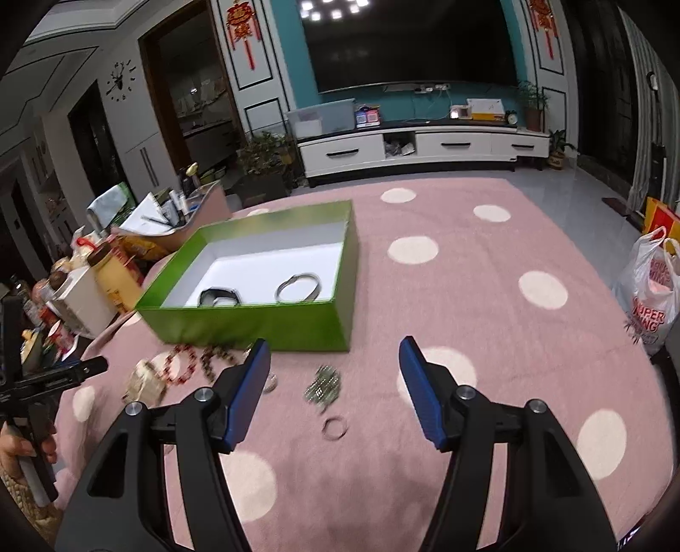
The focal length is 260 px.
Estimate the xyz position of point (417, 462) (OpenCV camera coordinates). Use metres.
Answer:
(0.063, 0.145, 0.158)

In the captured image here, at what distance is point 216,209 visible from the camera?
0.58 m

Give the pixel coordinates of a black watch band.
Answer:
[217,294]

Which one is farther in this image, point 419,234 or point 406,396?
point 419,234

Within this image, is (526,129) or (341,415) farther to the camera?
(526,129)

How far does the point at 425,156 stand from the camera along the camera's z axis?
1.70 m

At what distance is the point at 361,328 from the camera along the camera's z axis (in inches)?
11.00

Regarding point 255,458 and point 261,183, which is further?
point 261,183

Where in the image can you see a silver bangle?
(298, 287)

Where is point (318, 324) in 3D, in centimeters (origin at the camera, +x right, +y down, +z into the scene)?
(-1.6, 4.3, 23.1)

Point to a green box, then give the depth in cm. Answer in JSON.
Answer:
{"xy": [255, 327], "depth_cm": 24.7}

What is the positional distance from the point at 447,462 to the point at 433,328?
139mm

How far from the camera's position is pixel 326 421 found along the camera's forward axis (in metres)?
0.20

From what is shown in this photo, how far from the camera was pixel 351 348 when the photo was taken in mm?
261

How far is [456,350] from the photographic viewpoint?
23.0 cm

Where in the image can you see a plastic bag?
(650, 293)

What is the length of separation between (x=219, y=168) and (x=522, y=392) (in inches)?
155.63

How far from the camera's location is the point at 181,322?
0.26 metres

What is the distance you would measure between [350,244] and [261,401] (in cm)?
20.2

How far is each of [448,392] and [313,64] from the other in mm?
2216

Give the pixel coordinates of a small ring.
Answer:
(335, 428)

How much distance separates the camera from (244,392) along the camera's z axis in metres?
0.08
